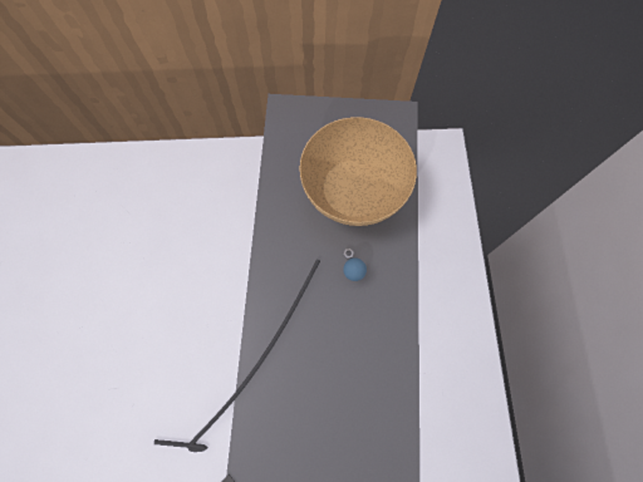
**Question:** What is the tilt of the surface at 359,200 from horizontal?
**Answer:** 0 degrees.

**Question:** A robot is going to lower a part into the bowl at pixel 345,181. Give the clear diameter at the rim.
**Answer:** 15.6 centimeters.

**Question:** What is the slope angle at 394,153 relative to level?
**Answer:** 64 degrees.

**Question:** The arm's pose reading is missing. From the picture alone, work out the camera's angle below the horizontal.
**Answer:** 72 degrees.

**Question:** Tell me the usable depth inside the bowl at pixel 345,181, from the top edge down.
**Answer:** 6.4 centimeters.

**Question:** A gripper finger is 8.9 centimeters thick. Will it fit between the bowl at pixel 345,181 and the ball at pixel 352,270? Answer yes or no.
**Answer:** No.

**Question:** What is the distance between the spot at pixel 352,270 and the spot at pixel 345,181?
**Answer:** 14.7 centimeters.

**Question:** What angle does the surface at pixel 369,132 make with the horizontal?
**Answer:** 70 degrees.

